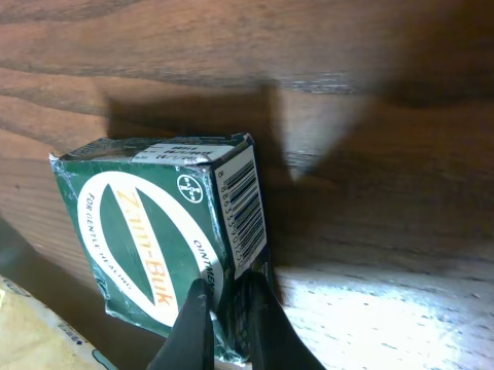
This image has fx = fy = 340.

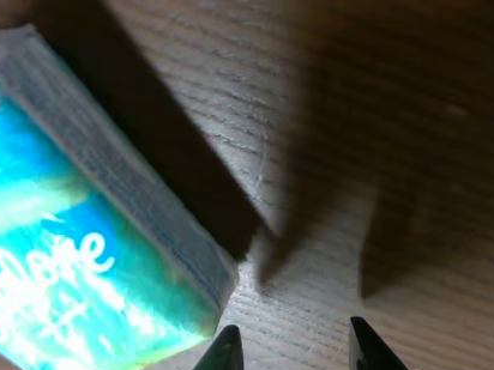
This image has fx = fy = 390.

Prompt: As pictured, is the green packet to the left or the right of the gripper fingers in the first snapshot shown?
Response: Left.

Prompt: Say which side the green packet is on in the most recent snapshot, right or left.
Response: Left.

